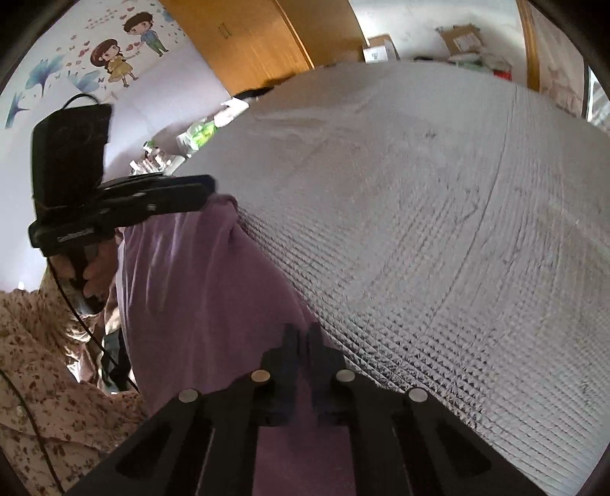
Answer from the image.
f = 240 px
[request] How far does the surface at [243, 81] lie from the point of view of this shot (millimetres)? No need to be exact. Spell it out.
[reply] one thousand seventy-six millimetres
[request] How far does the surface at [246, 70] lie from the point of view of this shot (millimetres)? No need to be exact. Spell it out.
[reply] nine hundred sixty-five millimetres
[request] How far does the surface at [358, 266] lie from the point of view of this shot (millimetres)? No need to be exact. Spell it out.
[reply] one hundred fifty-five millimetres
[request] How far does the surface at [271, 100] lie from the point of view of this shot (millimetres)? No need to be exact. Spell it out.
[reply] four hundred thirty-three millimetres
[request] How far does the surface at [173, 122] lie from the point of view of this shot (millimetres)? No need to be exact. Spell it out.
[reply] one thousand one hundred thirty-nine millimetres
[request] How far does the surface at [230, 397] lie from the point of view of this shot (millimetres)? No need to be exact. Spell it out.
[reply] sixty-nine millimetres
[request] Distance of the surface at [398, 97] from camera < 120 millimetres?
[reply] nope
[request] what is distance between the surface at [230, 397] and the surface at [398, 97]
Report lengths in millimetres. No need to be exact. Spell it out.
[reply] three hundred seventy-six millimetres
